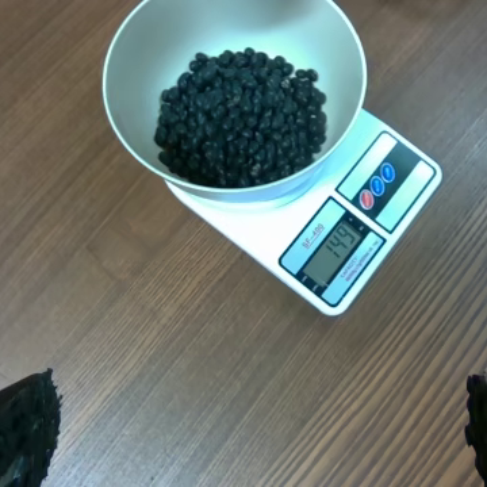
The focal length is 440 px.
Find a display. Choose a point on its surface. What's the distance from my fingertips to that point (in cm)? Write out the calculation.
Where the fingertips would meet: at (268, 400), depth ≈ 9.5 cm
Display: at (344, 238), depth ≈ 33.5 cm
Forward = object depth - fingertip depth = 33.5 - 9.5 = 24.0 cm
Right of the fingertips ≈ 5.5 cm
Down from the fingertips ≈ -3.8 cm
Distance = sqrt(forward^2 + right^2 + down^2) = sqrt(24.0^2 + 5.5^2 + (-3.8)^2) = 24.9 cm
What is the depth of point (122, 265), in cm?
35.1
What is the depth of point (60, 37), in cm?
41.0
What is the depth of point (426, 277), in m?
0.35
